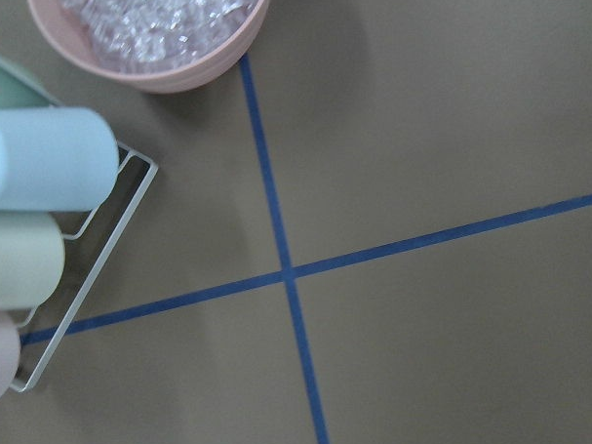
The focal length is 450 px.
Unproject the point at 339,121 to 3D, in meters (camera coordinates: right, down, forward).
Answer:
(0.041, -0.095, 0.428)

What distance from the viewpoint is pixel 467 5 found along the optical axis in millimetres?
436

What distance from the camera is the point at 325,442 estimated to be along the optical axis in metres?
0.388

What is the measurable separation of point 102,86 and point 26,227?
0.190 meters

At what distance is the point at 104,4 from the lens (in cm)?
38.3

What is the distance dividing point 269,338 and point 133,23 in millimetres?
294

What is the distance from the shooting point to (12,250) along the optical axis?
0.301 m

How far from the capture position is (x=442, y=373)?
0.391m

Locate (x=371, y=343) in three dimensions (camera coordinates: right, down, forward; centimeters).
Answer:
(6.6, 10.6, 39.8)

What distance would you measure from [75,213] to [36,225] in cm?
10.8

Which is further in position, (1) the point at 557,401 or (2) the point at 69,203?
(1) the point at 557,401

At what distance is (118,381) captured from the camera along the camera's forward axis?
1.329 feet

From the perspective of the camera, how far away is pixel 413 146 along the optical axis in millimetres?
420

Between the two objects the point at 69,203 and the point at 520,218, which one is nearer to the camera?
the point at 69,203

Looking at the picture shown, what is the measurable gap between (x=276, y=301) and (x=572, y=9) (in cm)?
39.4

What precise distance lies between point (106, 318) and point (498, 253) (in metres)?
0.358

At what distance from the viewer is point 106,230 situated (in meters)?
0.423

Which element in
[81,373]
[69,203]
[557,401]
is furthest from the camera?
[81,373]

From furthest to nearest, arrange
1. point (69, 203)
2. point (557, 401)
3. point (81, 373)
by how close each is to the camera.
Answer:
point (81, 373) → point (557, 401) → point (69, 203)

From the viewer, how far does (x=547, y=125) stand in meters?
0.416

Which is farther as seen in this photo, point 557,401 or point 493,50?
point 493,50

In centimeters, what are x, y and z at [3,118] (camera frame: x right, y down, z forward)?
(-18.3, -6.5, 28.5)

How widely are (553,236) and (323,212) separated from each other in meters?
0.206
